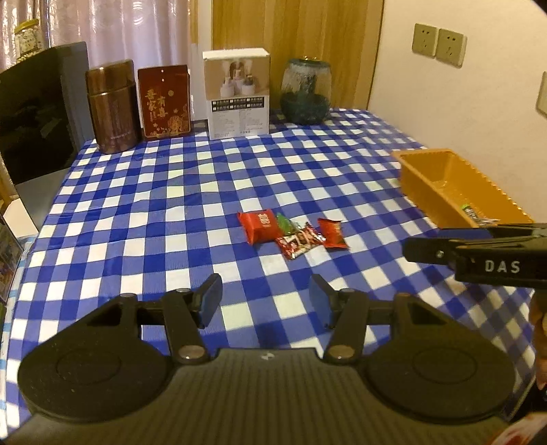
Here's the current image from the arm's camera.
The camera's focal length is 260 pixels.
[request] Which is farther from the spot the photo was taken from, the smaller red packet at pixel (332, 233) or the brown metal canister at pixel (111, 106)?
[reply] the brown metal canister
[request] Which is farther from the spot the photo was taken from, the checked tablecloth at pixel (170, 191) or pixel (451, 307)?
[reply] the checked tablecloth at pixel (170, 191)
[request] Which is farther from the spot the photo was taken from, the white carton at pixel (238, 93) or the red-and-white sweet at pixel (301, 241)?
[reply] the white carton
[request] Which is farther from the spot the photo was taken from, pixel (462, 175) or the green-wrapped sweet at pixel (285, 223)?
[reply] pixel (462, 175)
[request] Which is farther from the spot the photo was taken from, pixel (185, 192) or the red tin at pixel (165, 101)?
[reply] the red tin at pixel (165, 101)
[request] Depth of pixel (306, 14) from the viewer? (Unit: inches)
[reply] 20.1 in
